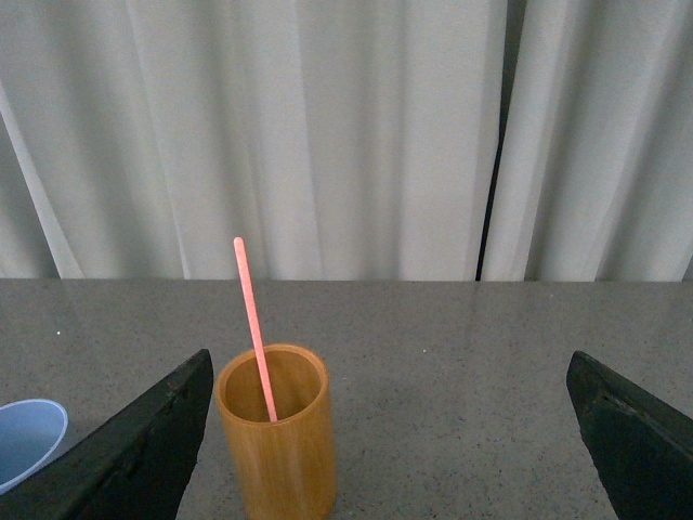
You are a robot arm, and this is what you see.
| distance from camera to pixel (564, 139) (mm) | 576 |
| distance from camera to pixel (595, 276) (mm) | 658 |
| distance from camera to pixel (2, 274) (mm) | 675 |
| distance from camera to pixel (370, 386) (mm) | 469 |
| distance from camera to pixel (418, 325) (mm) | 558 |
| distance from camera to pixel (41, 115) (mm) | 546 |
